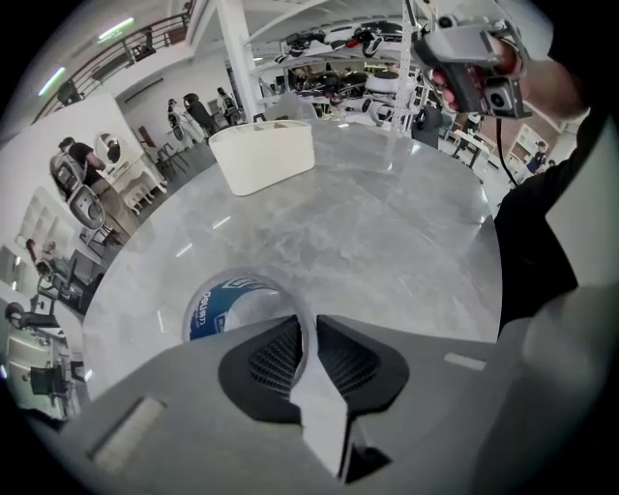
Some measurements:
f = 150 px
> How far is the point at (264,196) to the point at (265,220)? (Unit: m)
0.06 m
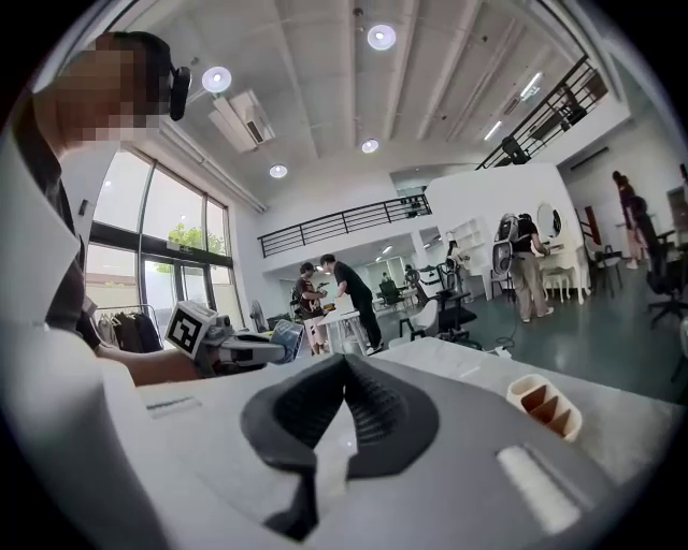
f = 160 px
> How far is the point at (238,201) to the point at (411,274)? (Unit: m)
5.52 m
